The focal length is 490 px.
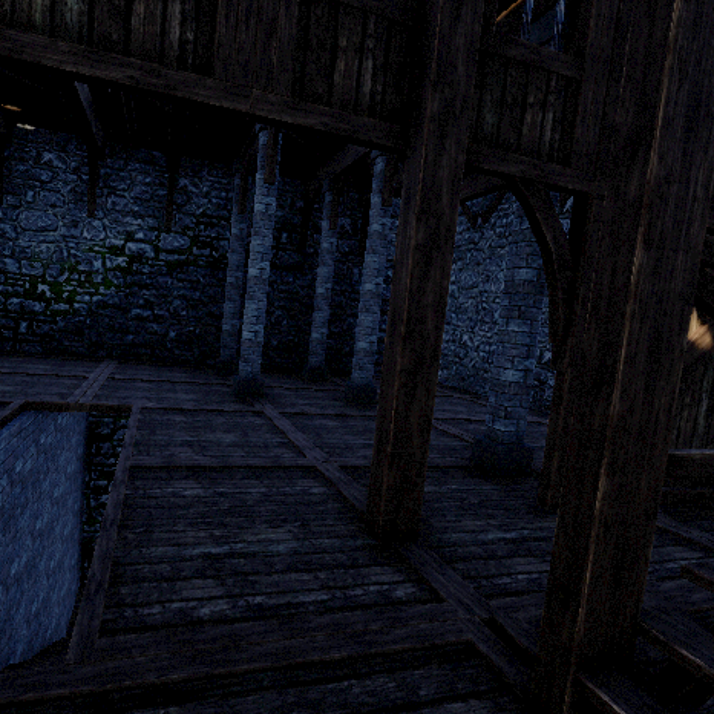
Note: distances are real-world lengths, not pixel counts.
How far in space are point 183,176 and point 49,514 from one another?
9.75m

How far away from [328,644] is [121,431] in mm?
13511

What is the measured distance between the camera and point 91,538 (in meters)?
14.0

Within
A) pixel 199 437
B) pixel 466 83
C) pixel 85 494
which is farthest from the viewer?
pixel 85 494

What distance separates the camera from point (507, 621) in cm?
291

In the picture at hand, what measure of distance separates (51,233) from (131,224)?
6.82 feet

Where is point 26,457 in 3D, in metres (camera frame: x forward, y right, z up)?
(6.94, -4.94, -1.50)

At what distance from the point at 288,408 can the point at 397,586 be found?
19.8ft

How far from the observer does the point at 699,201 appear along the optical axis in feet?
6.69

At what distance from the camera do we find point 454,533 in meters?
4.17

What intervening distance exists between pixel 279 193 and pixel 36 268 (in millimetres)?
7263

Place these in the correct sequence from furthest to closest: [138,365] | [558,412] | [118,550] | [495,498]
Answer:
[138,365] → [495,498] → [558,412] → [118,550]

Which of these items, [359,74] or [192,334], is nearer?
[359,74]

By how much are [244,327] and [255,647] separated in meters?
7.58

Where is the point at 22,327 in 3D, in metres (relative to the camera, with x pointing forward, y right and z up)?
(12.84, -9.22, 0.82)

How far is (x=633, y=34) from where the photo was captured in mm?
2046

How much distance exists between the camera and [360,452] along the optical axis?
6.45m

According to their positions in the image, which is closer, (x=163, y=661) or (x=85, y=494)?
(x=163, y=661)

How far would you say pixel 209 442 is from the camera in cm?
607

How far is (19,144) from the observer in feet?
40.8

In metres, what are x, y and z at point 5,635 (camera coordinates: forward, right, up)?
(6.39, -4.89, -3.86)

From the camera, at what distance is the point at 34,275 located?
1284 centimetres

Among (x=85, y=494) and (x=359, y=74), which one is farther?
(x=85, y=494)
